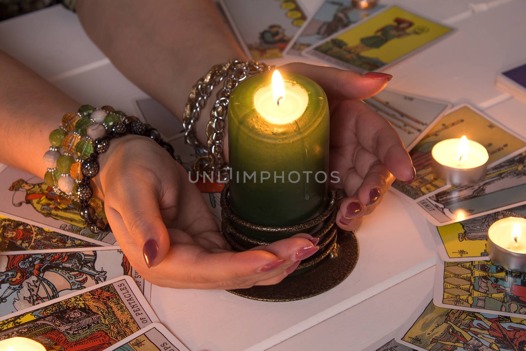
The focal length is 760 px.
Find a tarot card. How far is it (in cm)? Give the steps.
Position in the image: (378, 40)
Opposite edges: (306, 55), (451, 28)
Size in the image = sqrt((451 - 306)**2 + (55 - 28)**2) = 147 px
Real size ~ 12.9 cm
Depth = focal length * real size / size in the image = 760 * 12.9 / 147 = 66.7 cm
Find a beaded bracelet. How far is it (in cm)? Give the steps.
Position in the image: (86, 153)
Opposite edges: (67, 197), (114, 109)
Size in the image = sqrt((114 - 67)**2 + (197 - 109)**2) = 100 px
Real size ~ 6.5 cm
Depth = focal length * real size / size in the image = 760 * 6.5 / 100 = 49.4 cm
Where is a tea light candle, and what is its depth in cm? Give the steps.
Position in the image: (459, 161)
Opposite edges: (432, 157), (487, 164)
Size in the image = sqrt((487 - 432)**2 + (164 - 157)**2) = 55 px
Real size ~ 3.9 cm
Depth = focal length * real size / size in the image = 760 * 3.9 / 55 = 53.9 cm
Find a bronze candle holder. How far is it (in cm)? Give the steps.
Position in the image: (310, 268)
Opposite edges: (225, 237), (355, 264)
Size in the image = sqrt((355 - 225)**2 + (264 - 237)**2) = 133 px
Real size ~ 8.0 cm
Depth = focal length * real size / size in the image = 760 * 8.0 / 133 = 45.7 cm
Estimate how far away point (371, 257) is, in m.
0.476
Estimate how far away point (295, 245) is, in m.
0.400
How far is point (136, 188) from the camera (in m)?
0.435
